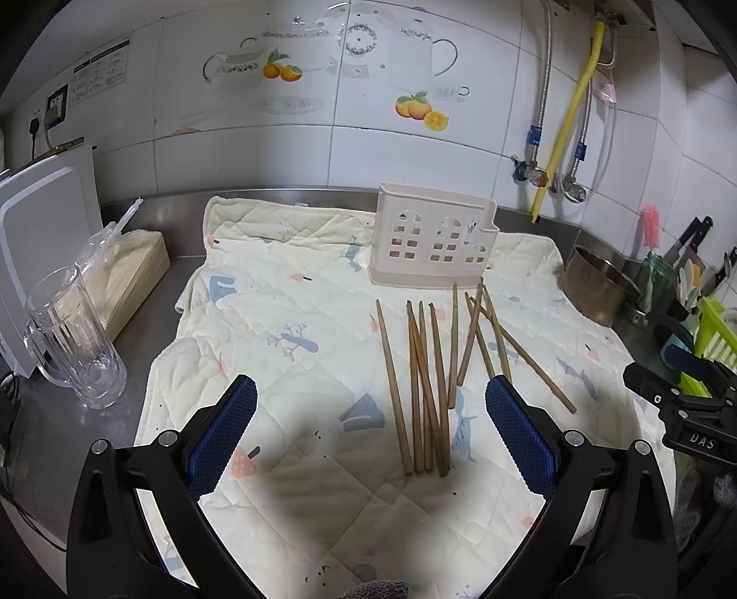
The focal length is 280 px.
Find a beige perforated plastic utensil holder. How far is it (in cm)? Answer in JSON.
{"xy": [435, 242], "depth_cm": 39.6}
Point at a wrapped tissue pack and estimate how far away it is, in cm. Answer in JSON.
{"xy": [129, 272], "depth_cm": 29.8}
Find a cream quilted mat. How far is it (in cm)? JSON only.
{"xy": [286, 350], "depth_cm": 29.7}
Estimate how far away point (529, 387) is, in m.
0.29
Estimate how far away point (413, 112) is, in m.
0.41
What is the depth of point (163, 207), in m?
0.39
